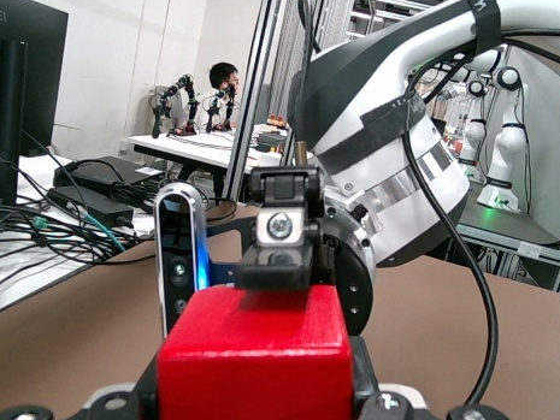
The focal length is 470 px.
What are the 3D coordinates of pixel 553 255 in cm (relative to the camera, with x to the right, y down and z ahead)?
(110.2, 18.4, 185.2)

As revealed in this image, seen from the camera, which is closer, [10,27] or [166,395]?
[166,395]

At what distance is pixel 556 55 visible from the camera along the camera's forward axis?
385mm

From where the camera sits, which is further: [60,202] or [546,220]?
[546,220]

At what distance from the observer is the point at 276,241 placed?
0.143m

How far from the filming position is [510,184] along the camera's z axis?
8.136ft

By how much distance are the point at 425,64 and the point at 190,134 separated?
7.937ft

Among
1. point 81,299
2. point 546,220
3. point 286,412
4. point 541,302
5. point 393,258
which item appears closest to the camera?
point 286,412

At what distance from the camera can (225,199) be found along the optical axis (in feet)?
4.550

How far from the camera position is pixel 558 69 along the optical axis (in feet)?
1.322

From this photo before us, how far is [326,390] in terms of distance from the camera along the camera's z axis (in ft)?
0.359

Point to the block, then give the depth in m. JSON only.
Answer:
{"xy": [253, 379], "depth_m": 0.108}

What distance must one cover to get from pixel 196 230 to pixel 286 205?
4.37 inches

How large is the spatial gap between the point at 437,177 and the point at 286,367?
0.885ft

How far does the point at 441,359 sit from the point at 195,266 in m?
0.608

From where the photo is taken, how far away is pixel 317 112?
345 mm

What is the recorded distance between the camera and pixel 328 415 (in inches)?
4.34

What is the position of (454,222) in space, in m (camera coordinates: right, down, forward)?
(0.134, 0.009, 0.355)
